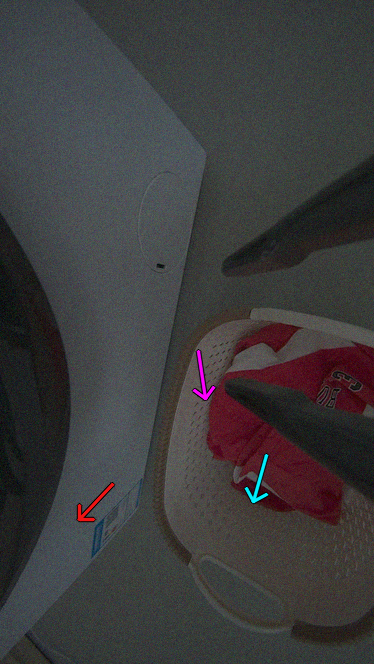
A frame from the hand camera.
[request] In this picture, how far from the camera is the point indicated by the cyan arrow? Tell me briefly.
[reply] Depth: 329 mm.
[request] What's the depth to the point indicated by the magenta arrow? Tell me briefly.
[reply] Its depth is about 305 mm.
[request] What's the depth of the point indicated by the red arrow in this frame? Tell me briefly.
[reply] It's about 297 mm away.
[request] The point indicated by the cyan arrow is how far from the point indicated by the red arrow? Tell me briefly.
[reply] They're about 218 mm apart.
